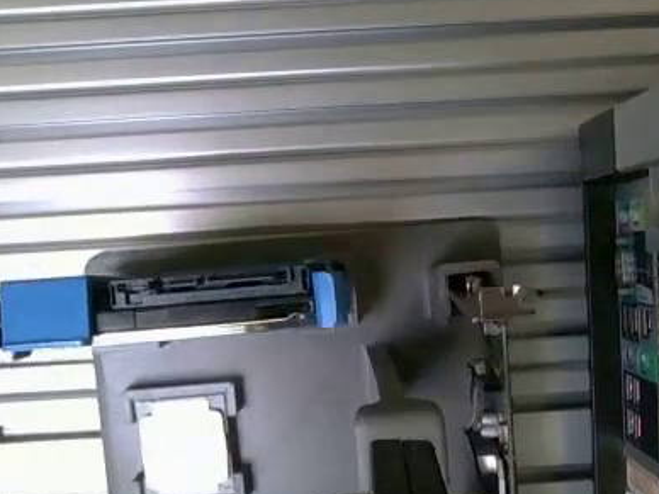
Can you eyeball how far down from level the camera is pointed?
88 deg.
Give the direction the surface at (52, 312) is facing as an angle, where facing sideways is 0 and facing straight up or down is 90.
85 deg.
